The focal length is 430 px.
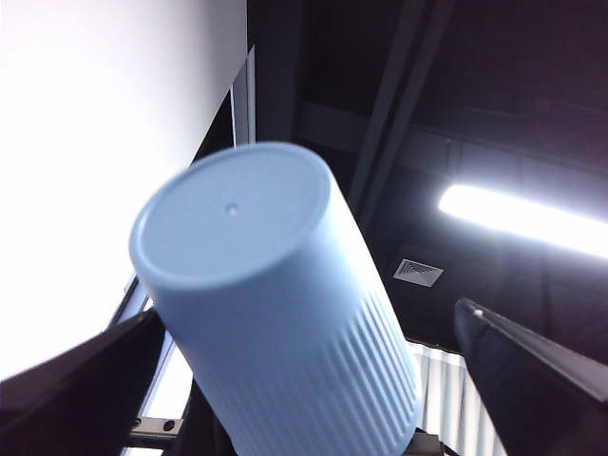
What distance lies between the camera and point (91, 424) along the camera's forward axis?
8.5 cm

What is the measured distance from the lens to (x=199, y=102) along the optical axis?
1717 millimetres

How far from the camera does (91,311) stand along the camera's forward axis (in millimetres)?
1347

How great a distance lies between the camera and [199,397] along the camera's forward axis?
13.0 cm

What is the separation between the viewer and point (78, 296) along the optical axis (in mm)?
1242

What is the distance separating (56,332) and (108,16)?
0.831 m

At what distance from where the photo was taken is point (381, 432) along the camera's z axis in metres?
0.108

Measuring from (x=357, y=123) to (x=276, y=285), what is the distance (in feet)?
8.874

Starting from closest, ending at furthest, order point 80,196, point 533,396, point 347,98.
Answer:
point 533,396, point 80,196, point 347,98

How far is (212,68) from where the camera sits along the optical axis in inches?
69.31

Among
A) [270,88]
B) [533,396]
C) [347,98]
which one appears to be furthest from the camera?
[347,98]

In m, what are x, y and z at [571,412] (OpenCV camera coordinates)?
(0.046, 0.033, 0.077)

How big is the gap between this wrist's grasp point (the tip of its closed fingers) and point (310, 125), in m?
2.772

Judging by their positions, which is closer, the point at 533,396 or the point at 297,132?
the point at 533,396

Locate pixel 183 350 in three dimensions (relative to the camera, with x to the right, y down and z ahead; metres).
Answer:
(-0.030, 0.028, 0.101)

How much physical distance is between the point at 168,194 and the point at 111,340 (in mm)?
38

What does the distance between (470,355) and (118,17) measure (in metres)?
1.190

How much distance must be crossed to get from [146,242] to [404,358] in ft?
0.235

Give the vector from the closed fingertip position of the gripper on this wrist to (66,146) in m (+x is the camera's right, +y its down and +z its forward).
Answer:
(-0.558, -0.214, 0.856)

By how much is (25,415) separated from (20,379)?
0.021 m

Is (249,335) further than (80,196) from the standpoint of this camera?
No

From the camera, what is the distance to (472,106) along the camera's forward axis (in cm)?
248.0

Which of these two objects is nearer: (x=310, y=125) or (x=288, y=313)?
(x=288, y=313)

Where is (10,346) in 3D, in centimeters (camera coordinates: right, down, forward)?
(-70.4, 27.6, 101.4)

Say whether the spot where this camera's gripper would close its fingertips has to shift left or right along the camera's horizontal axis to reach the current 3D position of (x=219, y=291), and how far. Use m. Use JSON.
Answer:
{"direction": "left", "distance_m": 0.019}

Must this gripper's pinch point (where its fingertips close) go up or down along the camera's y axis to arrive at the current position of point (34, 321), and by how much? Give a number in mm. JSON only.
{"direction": "down", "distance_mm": 204}

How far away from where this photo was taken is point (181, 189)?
11.3 centimetres
